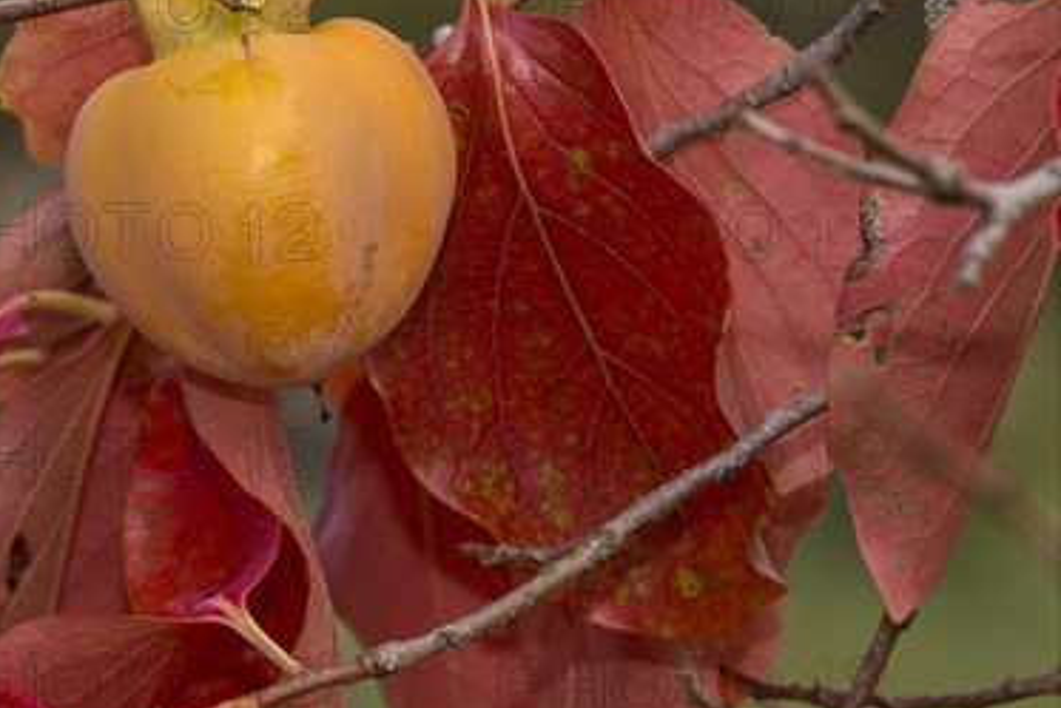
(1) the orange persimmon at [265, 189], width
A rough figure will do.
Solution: 6cm
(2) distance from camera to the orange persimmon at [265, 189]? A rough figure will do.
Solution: 52cm
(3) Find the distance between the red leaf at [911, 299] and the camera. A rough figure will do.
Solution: 52cm
